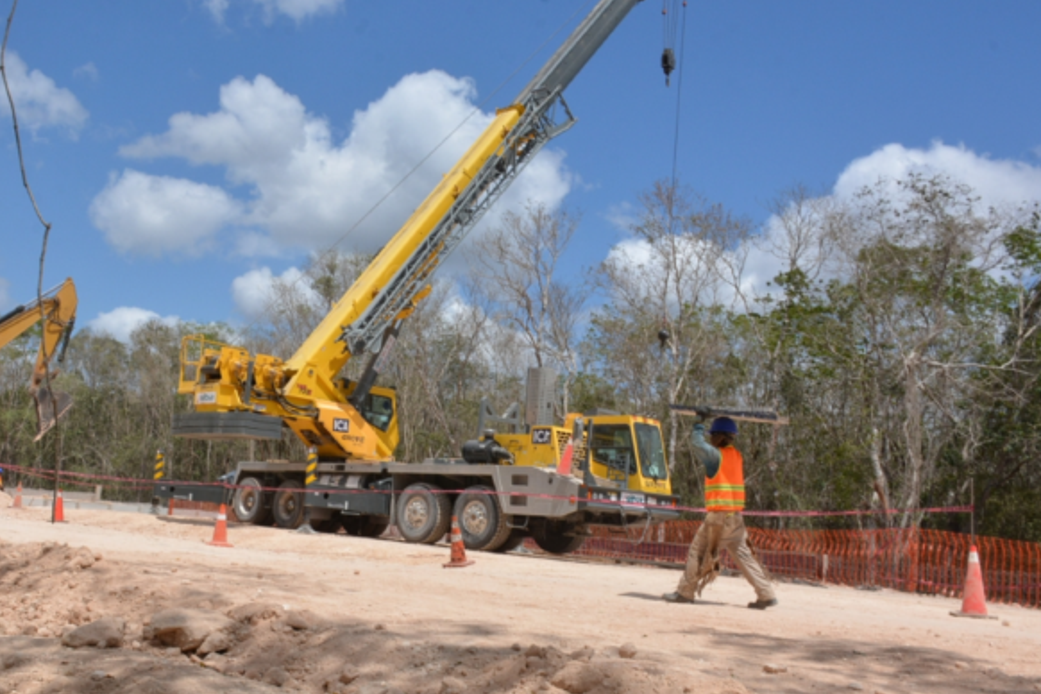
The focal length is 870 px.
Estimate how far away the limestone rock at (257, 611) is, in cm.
578.5
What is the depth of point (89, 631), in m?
5.316
